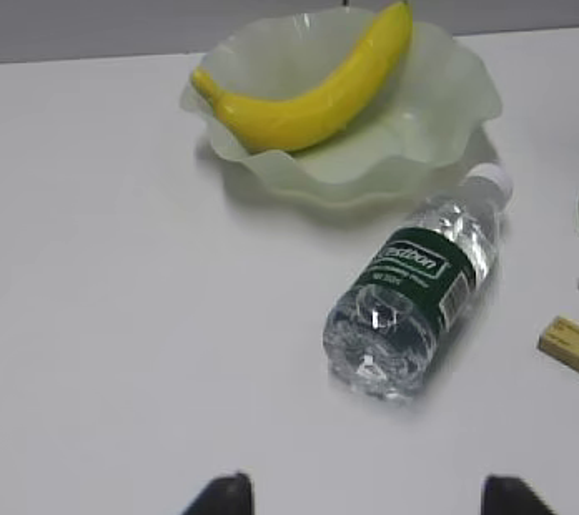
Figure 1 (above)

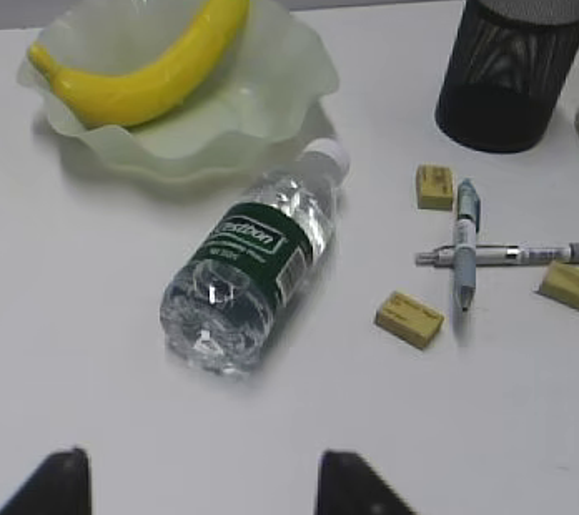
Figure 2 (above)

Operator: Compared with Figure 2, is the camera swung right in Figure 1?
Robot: no
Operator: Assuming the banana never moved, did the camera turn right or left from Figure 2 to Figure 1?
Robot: left
